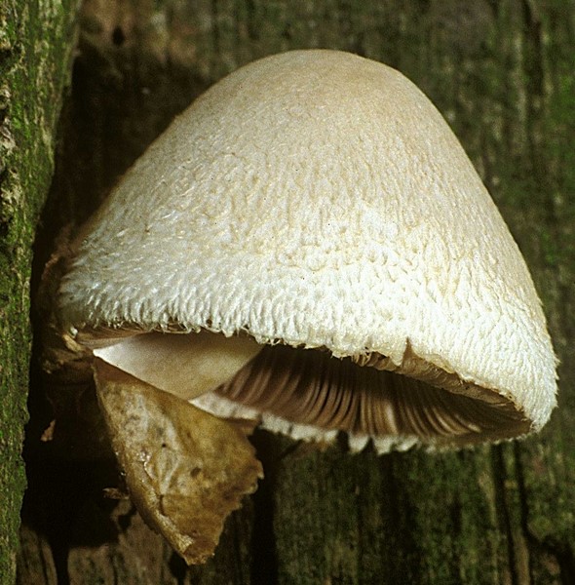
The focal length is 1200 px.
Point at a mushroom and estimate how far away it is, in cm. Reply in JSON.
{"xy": [314, 268], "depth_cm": 19.6}
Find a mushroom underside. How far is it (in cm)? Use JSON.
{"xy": [320, 389], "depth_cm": 25.2}
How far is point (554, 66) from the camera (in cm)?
30.6
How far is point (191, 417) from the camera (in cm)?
22.4
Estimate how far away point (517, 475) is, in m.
0.262
